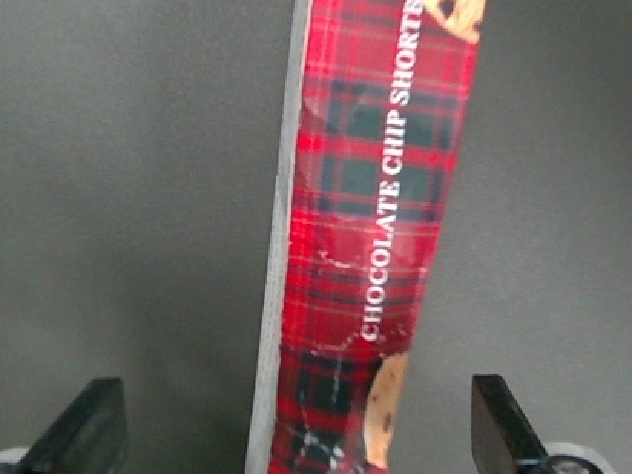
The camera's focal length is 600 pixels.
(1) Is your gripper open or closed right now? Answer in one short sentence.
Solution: My gripper is open, with its two fingers well apart.
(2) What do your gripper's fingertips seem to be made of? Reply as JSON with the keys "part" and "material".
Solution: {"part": "gripper fingertips", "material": "black plastic or rubber"}
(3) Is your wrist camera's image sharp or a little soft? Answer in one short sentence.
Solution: The image is a little soft and grainy.
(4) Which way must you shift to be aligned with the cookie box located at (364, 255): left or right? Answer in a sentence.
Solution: I'm going with right.
